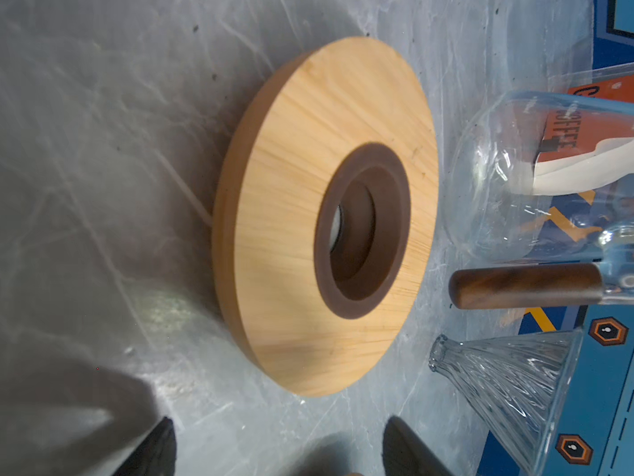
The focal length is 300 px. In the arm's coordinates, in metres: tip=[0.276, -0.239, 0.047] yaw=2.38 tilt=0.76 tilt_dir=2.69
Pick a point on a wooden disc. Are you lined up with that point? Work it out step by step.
Wooden disc: pixel (344, 99)
Spot straight below the gripper: (224, 386)
Offset right in the image ≈ 0.030 m
Offset up in the image ≈ 0.095 m
Image right, in the arm's axes = (cos(yaw), sin(yaw)) = (cos(2.38), sin(2.38)) = (-0.724, 0.690)
Image up, in the arm's axes = (-sin(yaw), cos(yaw)) = (-0.690, -0.724)
Move = offset right × image right + offset up × image up = 0.030 × (-0.724, 0.690) + 0.095 × (-0.690, -0.724) = (-0.087, -0.048) m
Target = tip + move = (0.276, -0.239) + (-0.087, -0.048) = (0.189, -0.287) m
Distance to move = √((-0.087)² + (-0.048)²) = 0.099 m
Lined up (within 0.02 m)? 0.099 ≥ 0.02, so no
